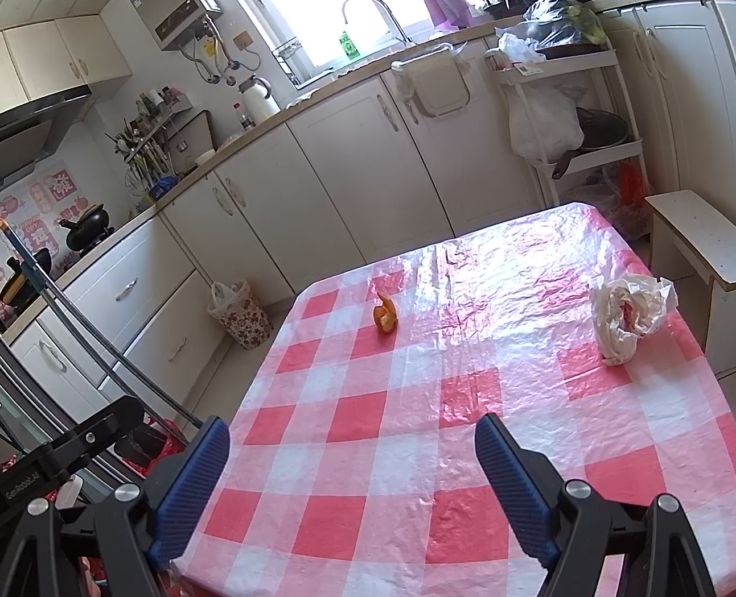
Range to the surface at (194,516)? 0.08 metres.
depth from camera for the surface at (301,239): 1.41 metres.
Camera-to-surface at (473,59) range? 0.88 metres.
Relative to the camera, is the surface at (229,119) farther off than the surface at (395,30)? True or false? True.
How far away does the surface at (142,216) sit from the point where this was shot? 1.29 metres.
